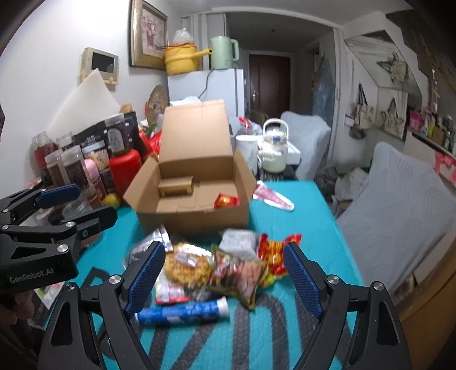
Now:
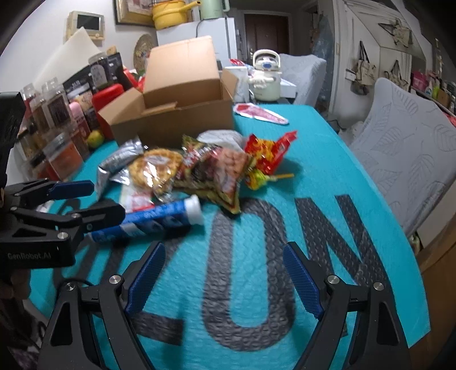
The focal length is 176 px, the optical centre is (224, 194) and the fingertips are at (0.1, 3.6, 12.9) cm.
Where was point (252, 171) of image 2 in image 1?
[265, 278]
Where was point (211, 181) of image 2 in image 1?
[234, 286]
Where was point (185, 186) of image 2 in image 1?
[215, 290]
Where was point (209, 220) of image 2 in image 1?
[232, 311]
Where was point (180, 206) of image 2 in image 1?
[214, 307]
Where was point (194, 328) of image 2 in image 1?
out of view
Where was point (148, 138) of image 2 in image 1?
[173, 228]
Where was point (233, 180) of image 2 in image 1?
[252, 288]
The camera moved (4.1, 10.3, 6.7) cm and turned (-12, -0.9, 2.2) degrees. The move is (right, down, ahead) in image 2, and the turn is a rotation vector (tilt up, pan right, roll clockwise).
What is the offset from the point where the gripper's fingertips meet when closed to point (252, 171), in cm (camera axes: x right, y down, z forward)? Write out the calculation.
In image 1: (265, 278)
Lens distortion: too large to triangulate
Depth by eye ≈ 21.2 cm
Right of the camera = (x − centre x) × depth / focal length = (252 − 224) × 21.2 / 176 = 3.4 cm
Down from the camera = (y − centre y) × depth / focal length = (171 − 194) × 21.2 / 176 = -2.8 cm
Offset = (right, down, depth) − fingertips = (3.4, -2.8, 21.2) − (0.1, 3.6, 12.9) = (3.3, -6.4, 8.3) cm
Is that point where the fingertips would close? no
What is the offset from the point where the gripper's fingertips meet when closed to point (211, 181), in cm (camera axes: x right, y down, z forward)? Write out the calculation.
In image 1: (234, 286)
Lens distortion: too large to triangulate
Depth by eye ≈ 20.5 cm
Right of the camera = (x − centre x) × depth / focal length = (211 − 224) × 20.5 / 176 = -1.5 cm
Down from the camera = (y − centre y) × depth / focal length = (181 − 194) × 20.5 / 176 = -1.5 cm
Offset = (right, down, depth) − fingertips = (-1.5, -1.5, 20.5) − (0.1, 3.6, 12.9) = (-1.6, -5.1, 7.6) cm
Is that point where the fingertips would close? no
